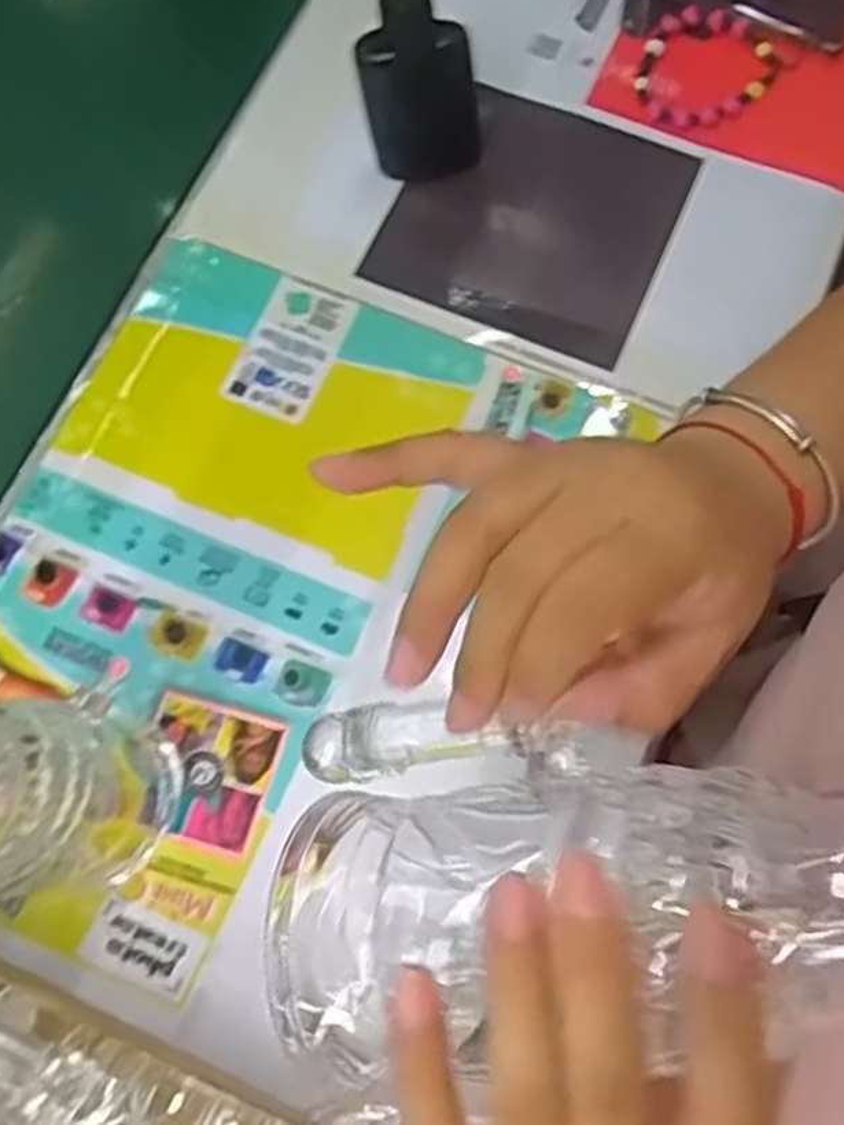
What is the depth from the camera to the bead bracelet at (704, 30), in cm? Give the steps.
Edge pixels: (636, 68), (782, 68)
True size across the line of sight ≈ 8.2 cm
Size in pixels = 782 − 636 = 146 px
Focal length ≈ 1000 px
Depth = focal length × true size ÷ size in pixels = 1000 × 8.2 ÷ 146 = 56.2 cm
